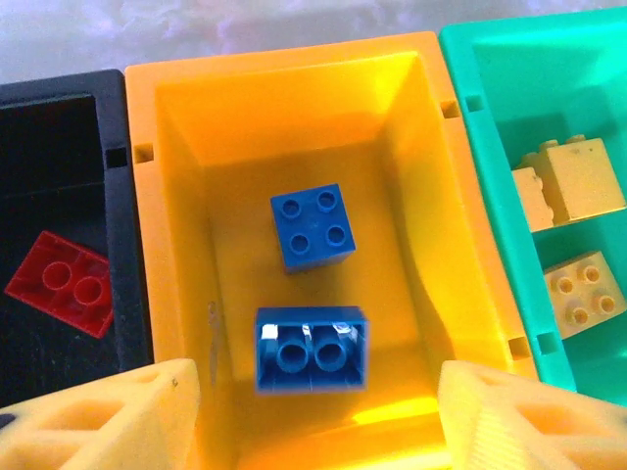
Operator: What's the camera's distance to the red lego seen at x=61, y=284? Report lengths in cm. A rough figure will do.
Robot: 18 centimeters
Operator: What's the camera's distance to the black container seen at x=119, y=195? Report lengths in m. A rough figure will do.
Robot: 0.13 meters
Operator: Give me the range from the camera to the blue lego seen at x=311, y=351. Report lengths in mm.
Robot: 163 millimeters
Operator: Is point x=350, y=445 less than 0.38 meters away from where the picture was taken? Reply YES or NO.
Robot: YES
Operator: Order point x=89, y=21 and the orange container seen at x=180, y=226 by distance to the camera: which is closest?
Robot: the orange container seen at x=180, y=226
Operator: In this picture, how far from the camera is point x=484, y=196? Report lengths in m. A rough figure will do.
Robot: 0.14 meters
